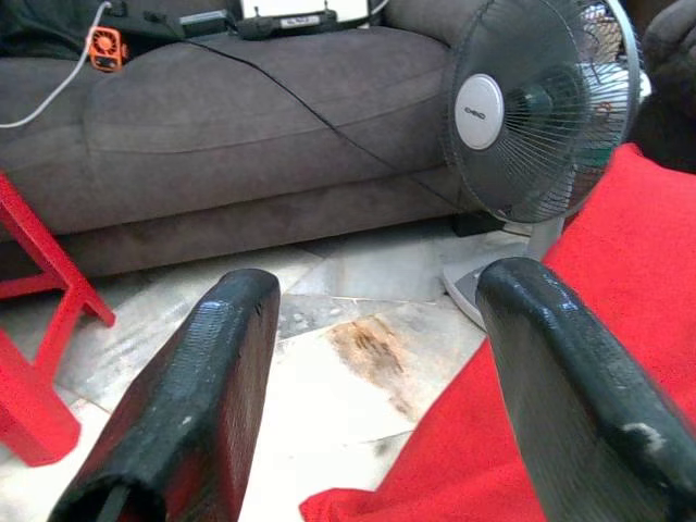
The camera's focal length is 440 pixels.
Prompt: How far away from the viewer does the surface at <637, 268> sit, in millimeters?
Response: Approximately 314 mm.

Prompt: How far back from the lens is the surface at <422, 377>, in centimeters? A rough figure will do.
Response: About 72 cm.

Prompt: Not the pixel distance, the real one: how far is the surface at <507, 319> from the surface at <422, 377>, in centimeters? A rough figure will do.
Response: Straight line: 66 cm.

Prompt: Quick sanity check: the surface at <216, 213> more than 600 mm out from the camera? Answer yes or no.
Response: Yes.

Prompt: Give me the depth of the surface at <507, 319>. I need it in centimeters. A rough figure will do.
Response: The camera is 9 cm from the surface at <507, 319>.

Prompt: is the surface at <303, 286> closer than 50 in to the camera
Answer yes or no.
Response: Yes.

